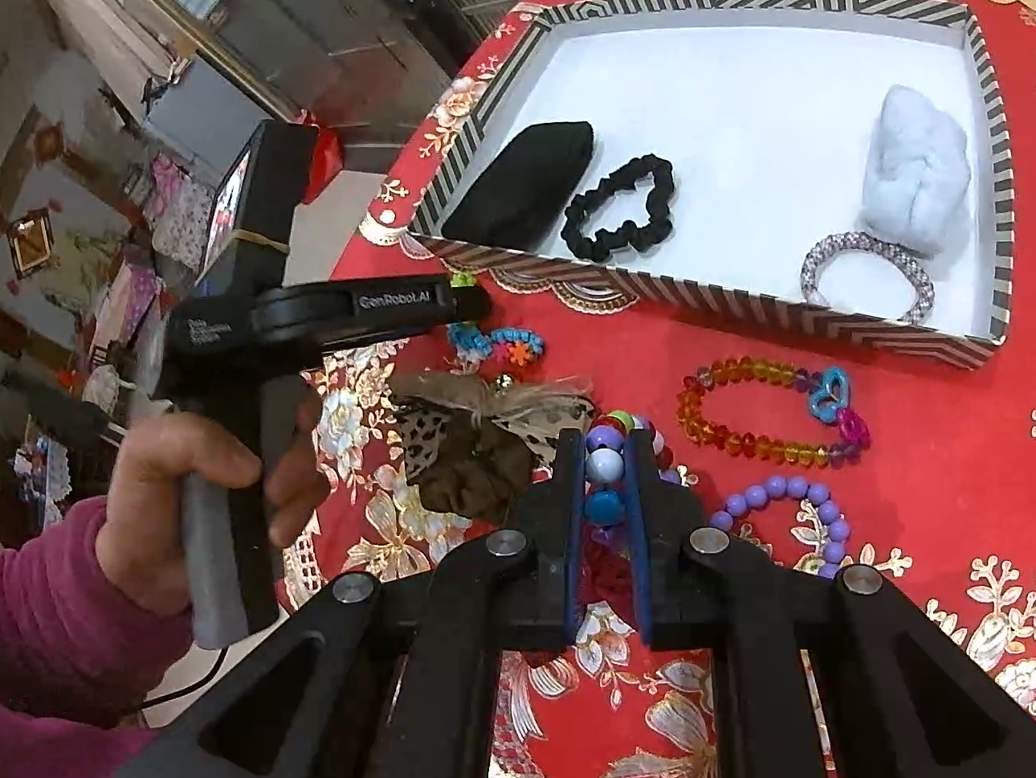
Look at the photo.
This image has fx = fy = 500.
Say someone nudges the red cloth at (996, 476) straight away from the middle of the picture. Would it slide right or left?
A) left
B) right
B
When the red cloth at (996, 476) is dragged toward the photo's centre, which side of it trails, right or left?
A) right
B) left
A
